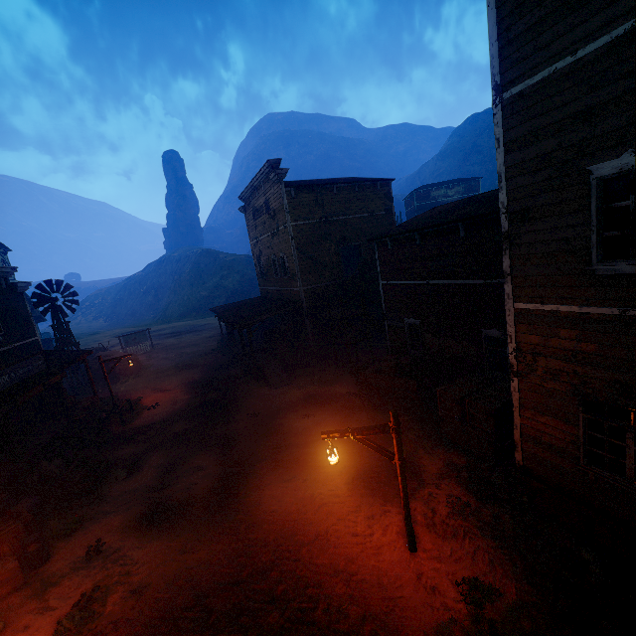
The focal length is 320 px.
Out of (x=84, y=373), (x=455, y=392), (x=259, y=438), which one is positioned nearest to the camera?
(x=455, y=392)

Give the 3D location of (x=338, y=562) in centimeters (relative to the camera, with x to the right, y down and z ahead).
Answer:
(46, 549, 713)

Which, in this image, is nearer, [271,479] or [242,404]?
[271,479]

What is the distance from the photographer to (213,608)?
6621mm

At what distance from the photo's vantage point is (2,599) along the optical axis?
7.67m

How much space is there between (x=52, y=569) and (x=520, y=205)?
14.1m

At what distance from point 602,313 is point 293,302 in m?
16.5

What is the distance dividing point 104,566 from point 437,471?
9.22 m

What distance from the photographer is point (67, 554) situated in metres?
8.73

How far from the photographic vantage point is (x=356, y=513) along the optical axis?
838cm

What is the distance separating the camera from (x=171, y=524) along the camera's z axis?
30.0 feet

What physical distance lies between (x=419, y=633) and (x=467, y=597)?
1.14 metres

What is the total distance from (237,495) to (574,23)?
12897mm

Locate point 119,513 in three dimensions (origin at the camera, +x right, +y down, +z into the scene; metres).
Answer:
(-6.22, 6.13, 9.98)

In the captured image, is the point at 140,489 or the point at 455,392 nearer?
the point at 455,392

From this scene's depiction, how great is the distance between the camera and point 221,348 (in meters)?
29.6

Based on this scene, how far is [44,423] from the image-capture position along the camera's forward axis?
15.8 m

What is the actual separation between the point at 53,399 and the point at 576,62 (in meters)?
23.0

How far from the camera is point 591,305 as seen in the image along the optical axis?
5.47 m

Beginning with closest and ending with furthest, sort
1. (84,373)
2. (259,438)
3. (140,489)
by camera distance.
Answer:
1. (140,489)
2. (259,438)
3. (84,373)

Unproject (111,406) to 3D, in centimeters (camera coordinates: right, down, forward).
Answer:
(-1246, 538, 1922)

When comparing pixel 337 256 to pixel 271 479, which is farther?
pixel 337 256

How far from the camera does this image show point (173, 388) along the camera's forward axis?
21047mm
